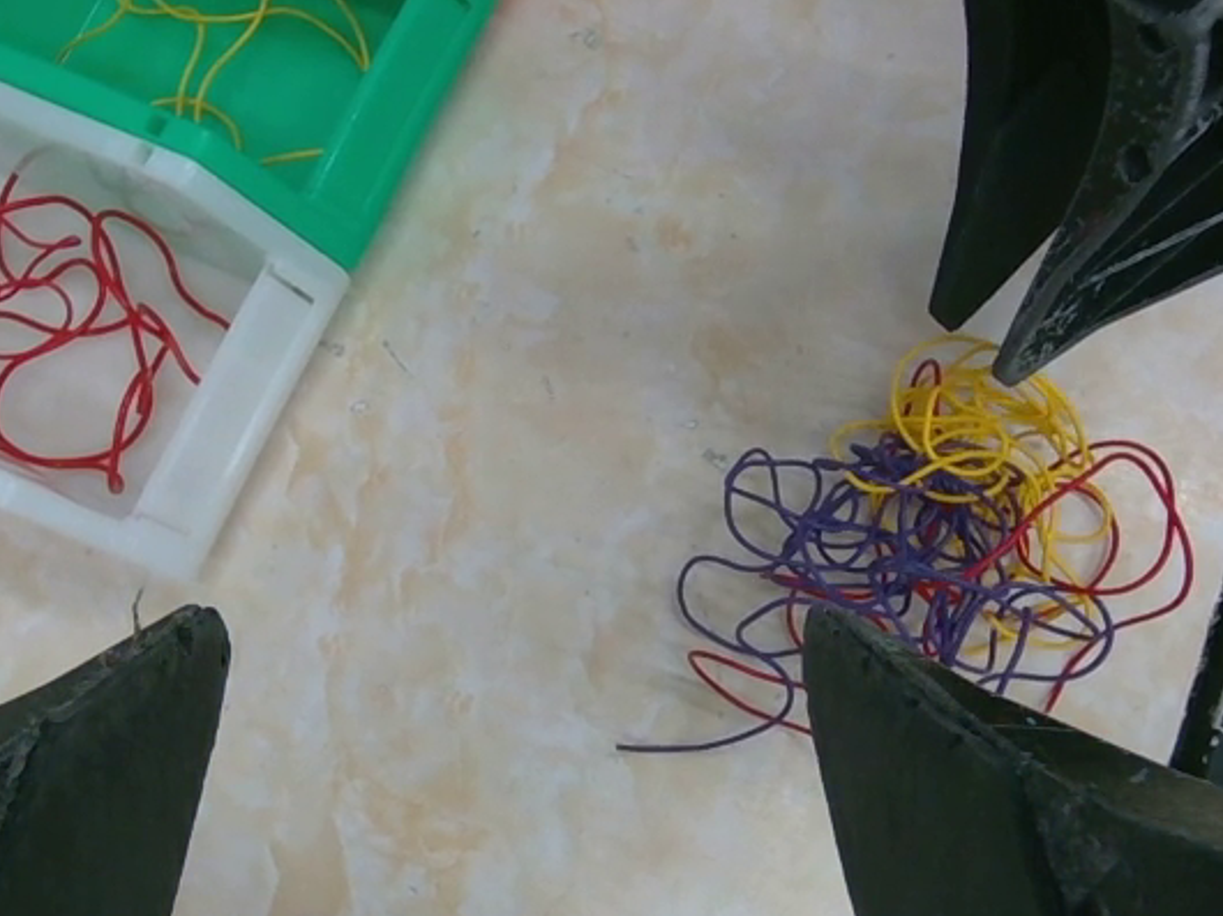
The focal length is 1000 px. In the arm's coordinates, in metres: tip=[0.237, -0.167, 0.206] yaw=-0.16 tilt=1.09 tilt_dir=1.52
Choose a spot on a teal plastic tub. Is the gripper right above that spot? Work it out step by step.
Teal plastic tub: pixel (287, 74)
Going straight down, the gripper lands at: (626, 685)
Offset right in the image ≈ -0.128 m
Offset up in the image ≈ 0.238 m
Image right, in the arm's axes = (cos(yaw), sin(yaw)) = (cos(-0.16), sin(-0.16)) = (0.987, -0.159)
Image up, in the arm's axes = (-sin(yaw), cos(yaw)) = (0.159, 0.987)
Move = offset right × image right + offset up × image up = -0.128 × (0.987, -0.159) + 0.238 × (0.159, 0.987) = (-0.088, 0.255) m
Target = tip + move = (0.237, -0.167) + (-0.088, 0.255) = (0.149, 0.088) m
Length of the move = √((-0.088)² + 0.255²) = 0.270 m
Lined up (within 0.02 m)? 0.270 ≥ 0.02, so no
